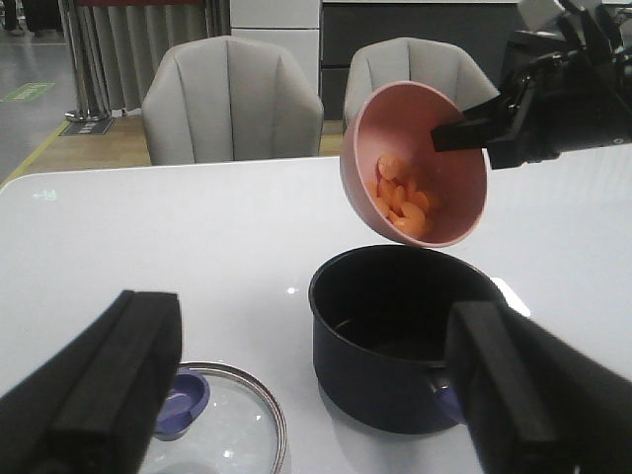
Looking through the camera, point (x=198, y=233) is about 690 mm away.
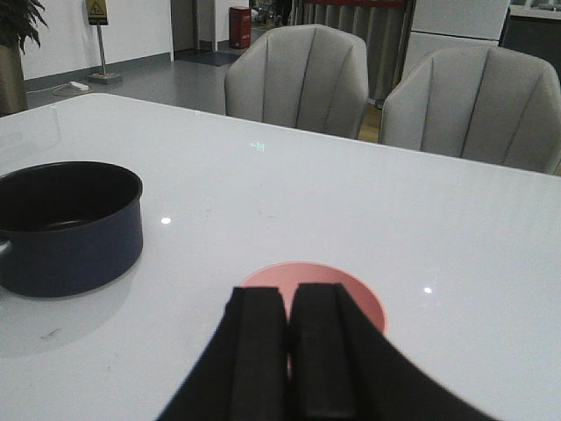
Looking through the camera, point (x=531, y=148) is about 1149 mm away.
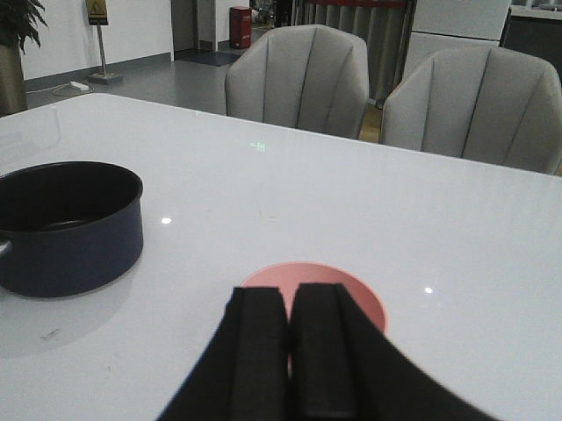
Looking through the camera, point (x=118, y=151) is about 812 mm away.
